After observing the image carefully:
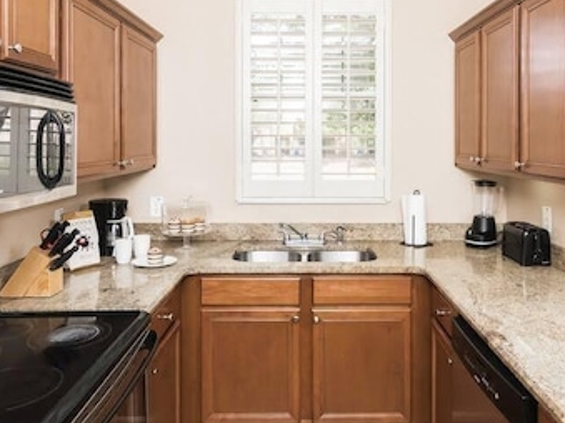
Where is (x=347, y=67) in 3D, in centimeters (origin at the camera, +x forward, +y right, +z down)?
(313, 38, -85)

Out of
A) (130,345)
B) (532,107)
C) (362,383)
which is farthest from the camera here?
(362,383)

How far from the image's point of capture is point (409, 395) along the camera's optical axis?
2672mm

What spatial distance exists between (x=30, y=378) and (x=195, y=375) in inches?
51.9

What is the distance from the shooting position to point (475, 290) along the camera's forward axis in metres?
2.13

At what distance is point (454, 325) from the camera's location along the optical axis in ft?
6.66

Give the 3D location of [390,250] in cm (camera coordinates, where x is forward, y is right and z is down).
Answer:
(298, 60, 21)

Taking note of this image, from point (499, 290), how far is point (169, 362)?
1.37 meters

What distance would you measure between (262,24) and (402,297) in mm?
1739

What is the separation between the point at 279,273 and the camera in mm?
2662

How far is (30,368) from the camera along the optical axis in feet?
4.95

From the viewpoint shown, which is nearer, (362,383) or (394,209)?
(362,383)

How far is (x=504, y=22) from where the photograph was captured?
7.52 ft

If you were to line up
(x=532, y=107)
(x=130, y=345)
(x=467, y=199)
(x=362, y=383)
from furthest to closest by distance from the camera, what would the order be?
(x=467, y=199) → (x=362, y=383) → (x=532, y=107) → (x=130, y=345)

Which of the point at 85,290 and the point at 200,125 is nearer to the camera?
the point at 85,290

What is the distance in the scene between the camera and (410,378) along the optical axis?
2.66 metres

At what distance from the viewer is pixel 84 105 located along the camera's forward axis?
2.20 meters

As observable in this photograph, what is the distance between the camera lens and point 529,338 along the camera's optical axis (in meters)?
1.59

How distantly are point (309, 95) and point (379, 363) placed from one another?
4.99ft

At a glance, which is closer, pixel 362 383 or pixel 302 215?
pixel 362 383

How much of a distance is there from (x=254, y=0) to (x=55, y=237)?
1.79 meters

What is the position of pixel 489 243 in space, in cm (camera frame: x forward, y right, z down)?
(297, 114, 17)

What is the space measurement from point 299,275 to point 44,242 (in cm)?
114
